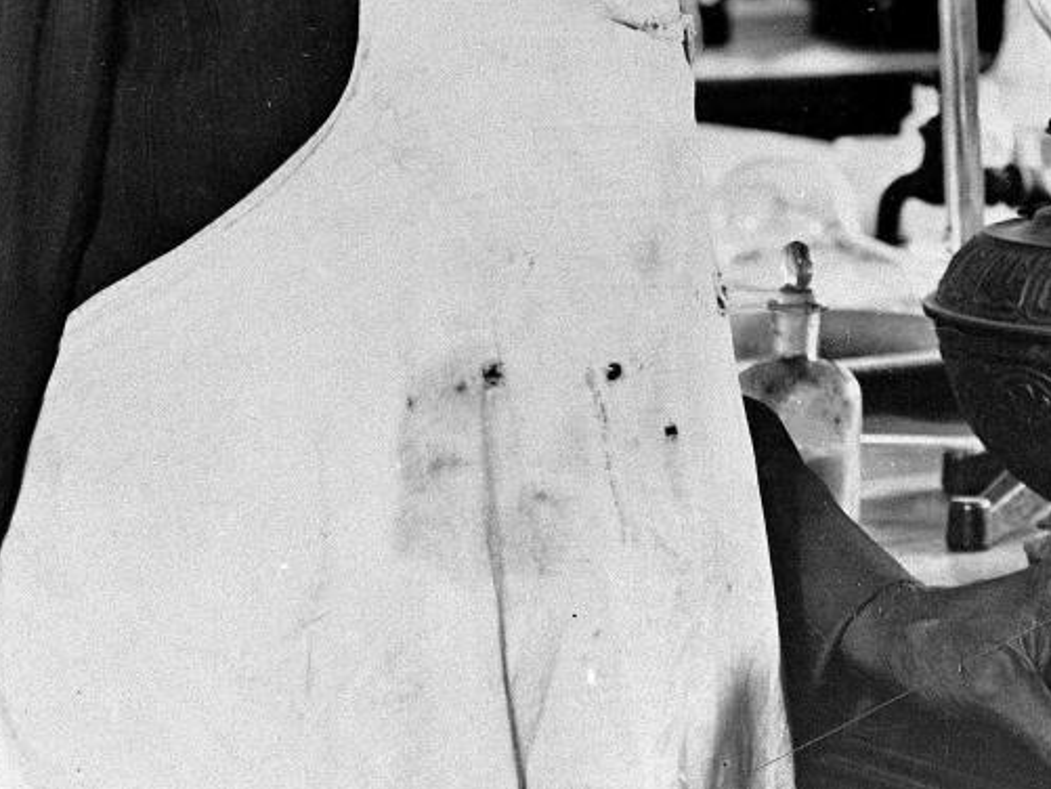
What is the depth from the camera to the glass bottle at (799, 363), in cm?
177.7
